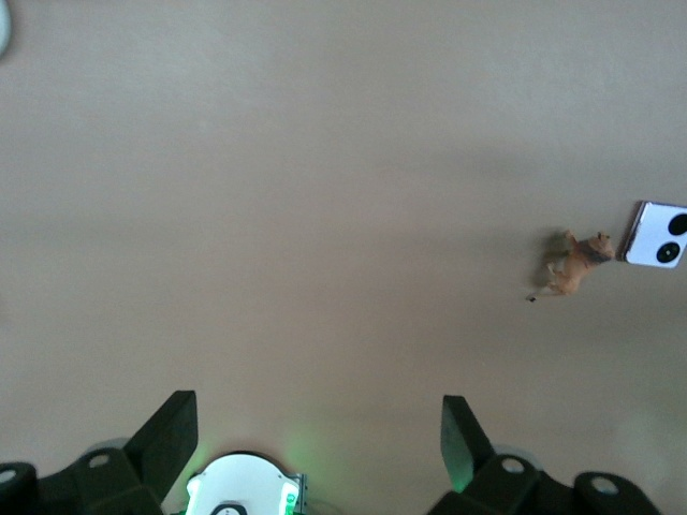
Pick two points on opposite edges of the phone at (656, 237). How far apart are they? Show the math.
True size ≈ 8.4 cm
Edges: (652, 266), (661, 204)
Size in the image = √((661 - 652)² + (266 - 204)²) = 63 px
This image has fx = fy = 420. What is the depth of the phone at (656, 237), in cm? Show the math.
Depth = focal length · true size / size in the image = 420 · 8.4 / 63 = 56.0 cm
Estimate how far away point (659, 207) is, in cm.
53.7
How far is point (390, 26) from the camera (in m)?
0.47
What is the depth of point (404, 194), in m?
0.54
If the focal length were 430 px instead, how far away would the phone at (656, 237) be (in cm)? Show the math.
Depth = focal length · true size / size in the image = 430 · 8.4 / 63 = 57.3 cm
